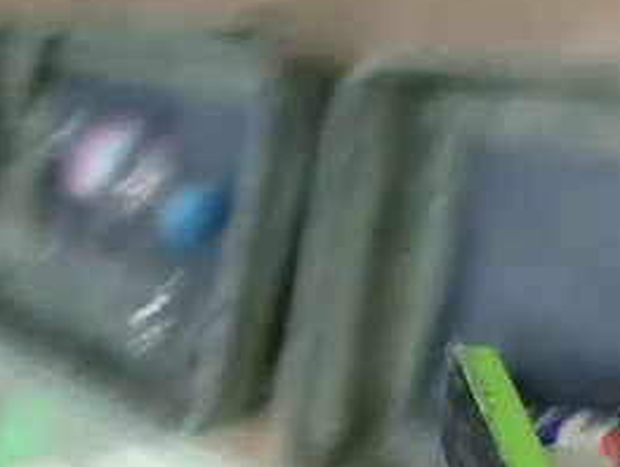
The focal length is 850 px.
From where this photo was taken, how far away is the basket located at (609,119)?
around 41 centimeters
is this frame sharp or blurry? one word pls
Blurry
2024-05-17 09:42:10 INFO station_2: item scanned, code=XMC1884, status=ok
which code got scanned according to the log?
The scanned code was XMC1884.
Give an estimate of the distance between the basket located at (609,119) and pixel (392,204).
around 12 centimeters
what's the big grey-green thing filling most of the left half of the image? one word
Bin
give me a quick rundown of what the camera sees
Two grey-green bins sit side by side, with motion blur over most of the frame. The left one holds a blue roundish item, a pink and white item and some shiny bits. At the bottom of the right one there's a bright green and black piece next to some small white, blue and red items.
